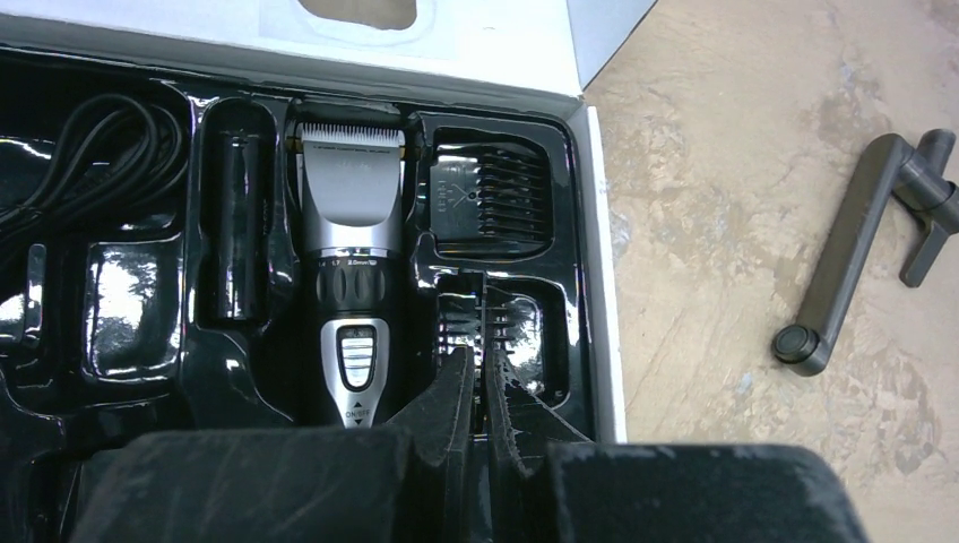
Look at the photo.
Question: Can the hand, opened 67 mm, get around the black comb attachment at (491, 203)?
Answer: yes

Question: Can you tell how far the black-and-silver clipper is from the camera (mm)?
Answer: 190 mm

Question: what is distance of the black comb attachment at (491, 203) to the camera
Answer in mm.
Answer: 198 mm

